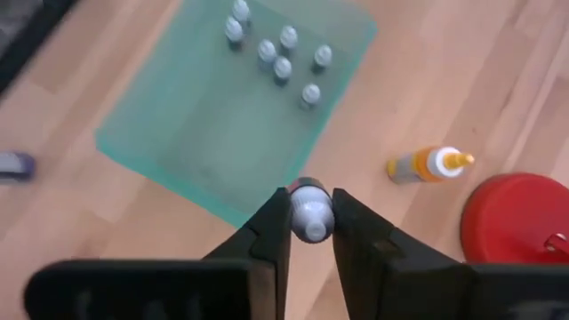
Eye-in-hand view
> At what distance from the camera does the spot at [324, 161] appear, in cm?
34.5 cm
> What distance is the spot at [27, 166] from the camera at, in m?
0.304 m
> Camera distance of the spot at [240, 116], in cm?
34.2 cm
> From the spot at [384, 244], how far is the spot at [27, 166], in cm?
38.0 cm
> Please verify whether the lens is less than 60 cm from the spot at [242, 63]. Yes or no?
yes
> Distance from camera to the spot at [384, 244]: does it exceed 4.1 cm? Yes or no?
yes
